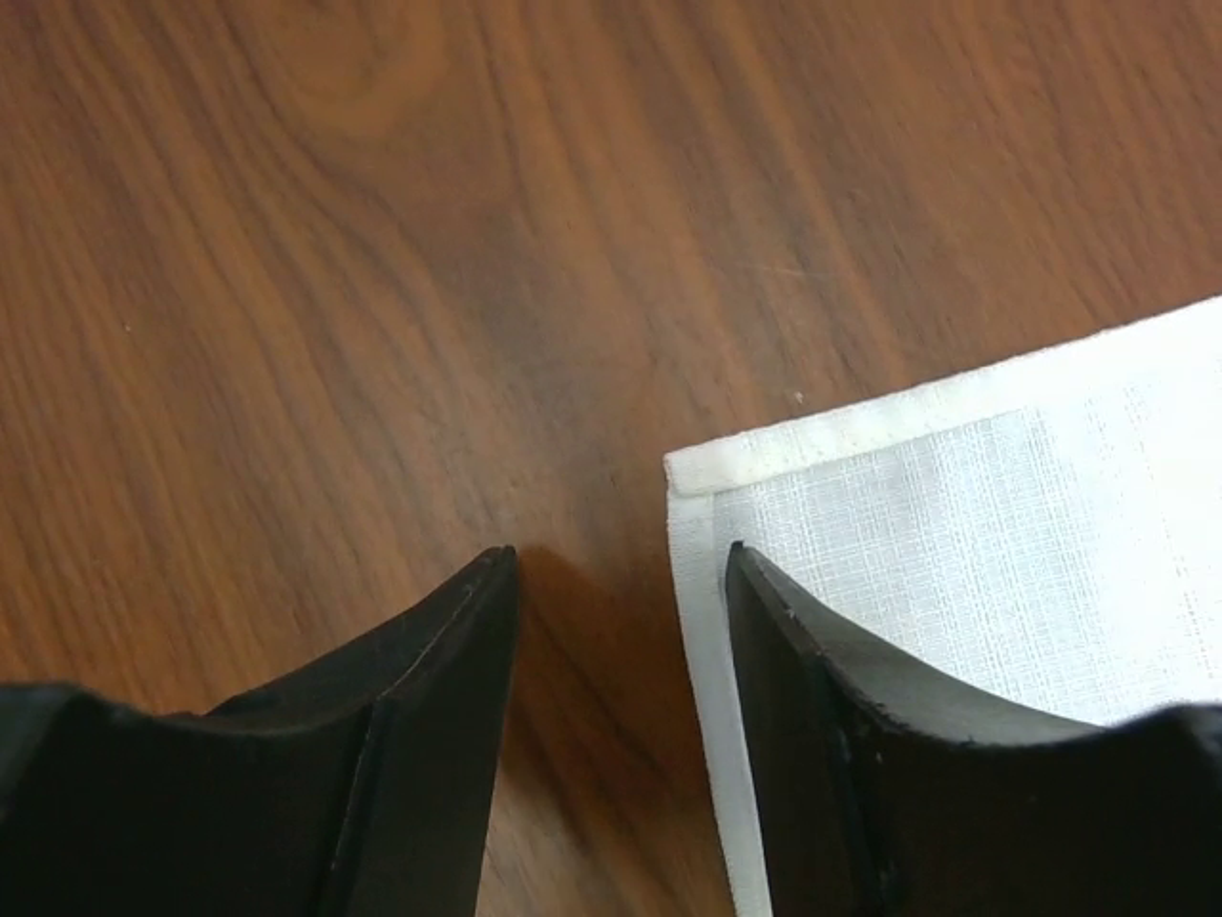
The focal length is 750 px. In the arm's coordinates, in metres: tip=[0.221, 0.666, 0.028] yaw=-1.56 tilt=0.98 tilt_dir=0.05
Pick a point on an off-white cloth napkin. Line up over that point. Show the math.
Off-white cloth napkin: pixel (1012, 516)
Spot straight below the gripper: (621, 560)
Error right in the picture: about 0.078 m
Error up in the picture: about 0.008 m
Picture right, in the arm's axes = (cos(yaw), sin(yaw)) = (cos(-1.56), sin(-1.56)) = (0.011, -1.000)
Picture up, in the arm's axes = (-sin(yaw), cos(yaw)) = (1.000, 0.011)
Move = error right * picture right + error up * picture up = 0.078 * (0.011, -1.000) + 0.008 * (1.000, 0.011) = (0.009, -0.078) m
New position = tip + move = (0.221, 0.666) + (0.009, -0.078) = (0.230, 0.588) m
Distance to move = sqrt(0.009^2 + (-0.078)^2) = 0.079 m
Lined up before the move (within 0.02 m)? 0.079 >= 0.02, so no
